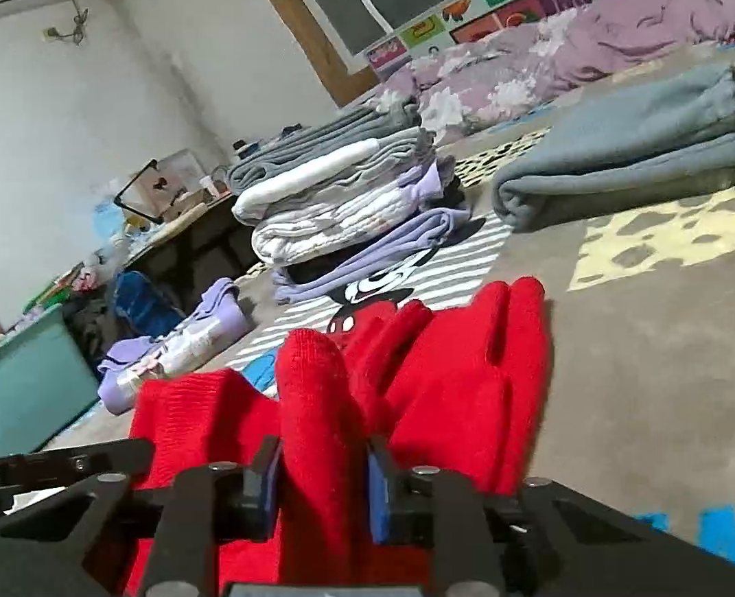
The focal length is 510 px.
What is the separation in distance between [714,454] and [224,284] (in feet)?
2.189

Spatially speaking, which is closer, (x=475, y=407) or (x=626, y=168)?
(x=475, y=407)

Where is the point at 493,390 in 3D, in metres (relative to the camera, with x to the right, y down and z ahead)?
(0.054, 0.039, 0.212)

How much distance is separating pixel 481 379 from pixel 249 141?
7.369 ft

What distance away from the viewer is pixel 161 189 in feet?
6.390

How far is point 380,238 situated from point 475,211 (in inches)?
4.46

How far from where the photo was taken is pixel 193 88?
222.9cm

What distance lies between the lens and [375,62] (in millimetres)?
1746

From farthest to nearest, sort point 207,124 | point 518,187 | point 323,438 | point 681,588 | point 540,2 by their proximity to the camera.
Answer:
point 207,124, point 540,2, point 518,187, point 323,438, point 681,588

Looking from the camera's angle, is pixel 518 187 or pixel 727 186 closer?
pixel 727 186

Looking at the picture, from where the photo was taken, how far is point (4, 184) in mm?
1519

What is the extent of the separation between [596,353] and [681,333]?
0.045m

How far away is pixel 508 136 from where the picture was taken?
97.6cm

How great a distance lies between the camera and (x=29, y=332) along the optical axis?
113.1cm

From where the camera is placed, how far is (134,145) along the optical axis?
199.4 cm

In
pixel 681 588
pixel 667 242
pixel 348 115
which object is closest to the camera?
pixel 681 588

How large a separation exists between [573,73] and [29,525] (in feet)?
4.503

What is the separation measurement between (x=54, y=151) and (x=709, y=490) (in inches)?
85.36

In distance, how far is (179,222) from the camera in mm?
1361

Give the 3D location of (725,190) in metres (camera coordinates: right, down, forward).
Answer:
(0.257, -0.080, 0.295)

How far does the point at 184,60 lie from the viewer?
7.073 feet

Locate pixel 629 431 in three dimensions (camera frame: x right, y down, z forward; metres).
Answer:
(0.103, 0.050, 0.175)

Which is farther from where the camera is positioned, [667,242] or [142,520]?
[667,242]
